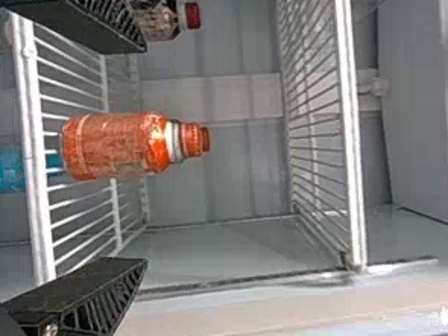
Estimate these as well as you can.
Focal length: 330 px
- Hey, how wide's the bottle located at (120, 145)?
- approximately 6.1 cm
